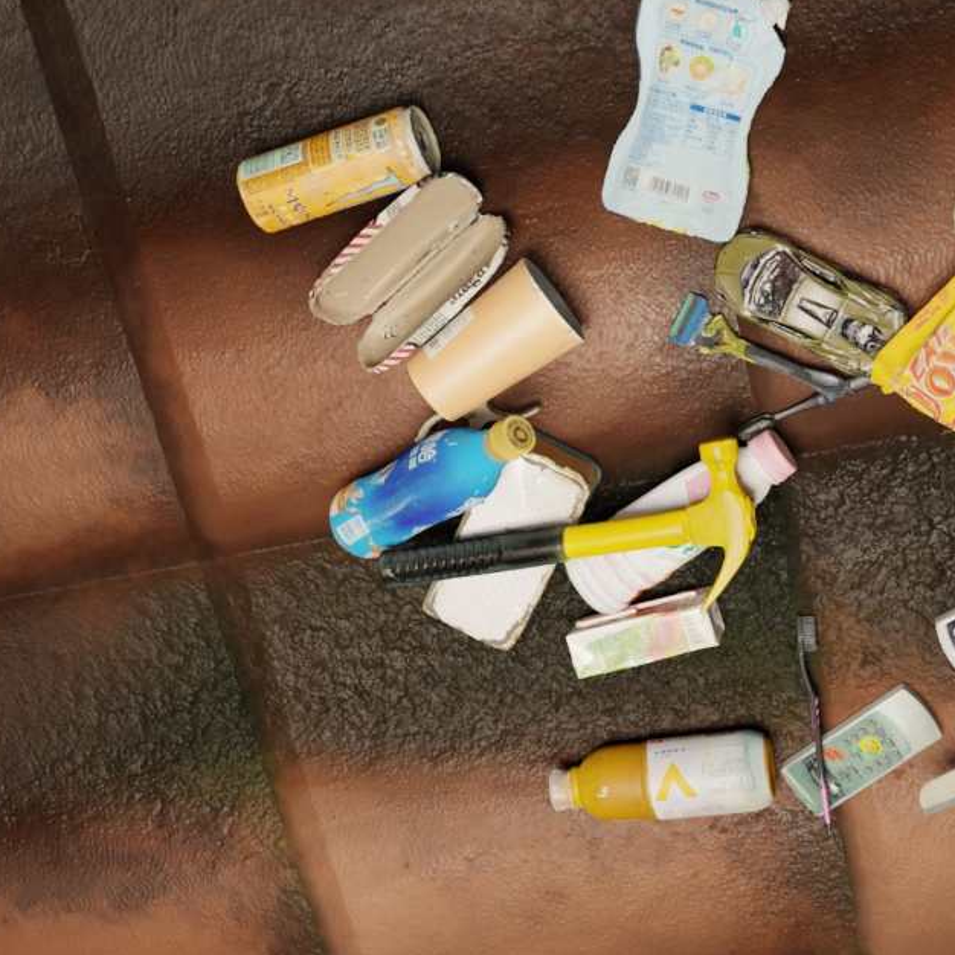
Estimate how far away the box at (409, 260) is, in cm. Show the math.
Edge pixels: (325, 322), (473, 184)
Actual size ≈ 15.5 cm
Size in pixels = √((473 - 325)² + (322 - 184)²) = 202 px
Focal length ≈ 1400 px
Distance = focal length · actual size / size in pixels = 1400 · 15.5 / 202 = 107.4 cm
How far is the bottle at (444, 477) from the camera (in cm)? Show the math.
Edge pixels: (335, 539), (529, 423)
Actual size ≈ 17.5 cm
Size in pixels = √((529 - 335)² + (539 - 423)²) = 226 px
Distance = focal length · actual size / size in pixels = 1400 · 17.5 / 226 = 108.4 cm
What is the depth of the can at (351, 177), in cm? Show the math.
Edge pixels: (242, 201), (436, 136)
Actual size ≈ 15.6 cm
Size in pixels = √((436 - 242)² + (201 - 136)²) = 205 px
Distance = focal length · actual size / size in pixels = 1400 · 15.6 / 205 = 106.5 cm
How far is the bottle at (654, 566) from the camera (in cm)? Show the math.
Edge pixels: (577, 593), (784, 441)
Actual size ≈ 20.4 cm
Size in pixels = √((784 - 577)² + (593 - 441)²) = 257 px
Distance = focal length · actual size / size in pixels = 1400 · 20.4 / 257 = 111.1 cm
